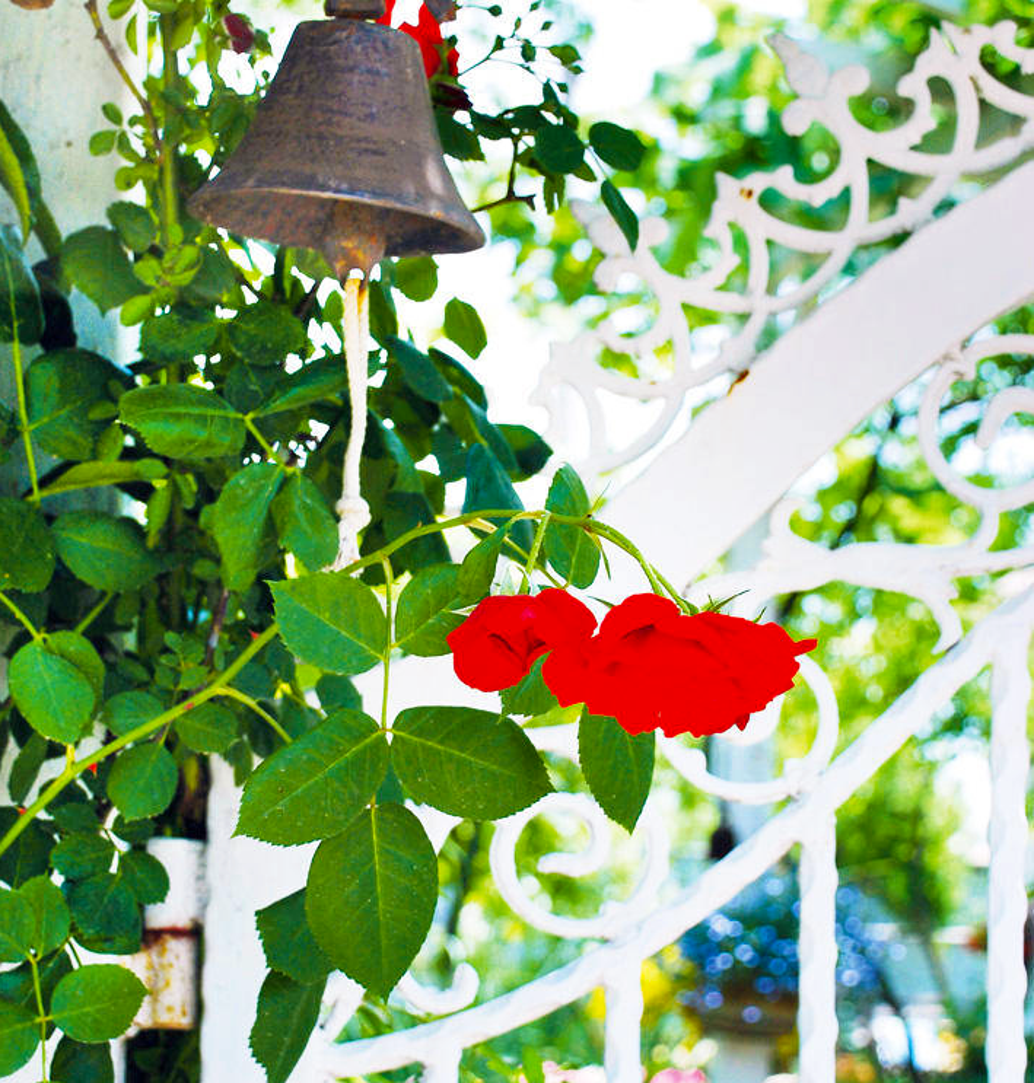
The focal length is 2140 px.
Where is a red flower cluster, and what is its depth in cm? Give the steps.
Pixel: (630, 661)
Endpoints: (449, 637), (791, 678)
Size in pixels = √((791 − 449)² + (678 − 637)²) = 344 px
Actual size ≈ 11.0 cm
Depth = focal length × actual size ÷ size in pixels = 2140 × 11.0 ÷ 344 = 68.4 cm
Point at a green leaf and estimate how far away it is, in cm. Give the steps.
Pixel: (374, 895)
Endpoints: (362, 986), (385, 805)
Size in pixels = √((385 − 362)² + (986 − 805)²) = 182 px
Actual size ≈ 6.5 cm
Depth = focal length × actual size ÷ size in pixels = 2140 × 6.5 ÷ 182 = 76.4 cm
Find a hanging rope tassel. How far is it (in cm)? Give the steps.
Pixel: (358, 433)
Endpoints: (343, 567), (358, 279)
Size in pixels = √((358 − 343)² + (567 − 279)²) = 288 px
Actual size ≈ 11.2 cm
Depth = focal length × actual size ÷ size in pixels = 2140 × 11.2 ÷ 288 = 83.2 cm
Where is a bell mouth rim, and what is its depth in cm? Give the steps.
Pixel: (391, 247)
Endpoints: (187, 203), (484, 235)
Size in pixels = √((484 − 187)² + (235 − 203)²) = 299 px
Actual size ≈ 12.2 cm
Depth = focal length × actual size ÷ size in pixels = 2140 × 12.2 ÷ 299 = 87.3 cm
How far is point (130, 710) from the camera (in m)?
0.844
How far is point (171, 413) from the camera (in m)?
0.806
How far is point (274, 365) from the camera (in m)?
0.872
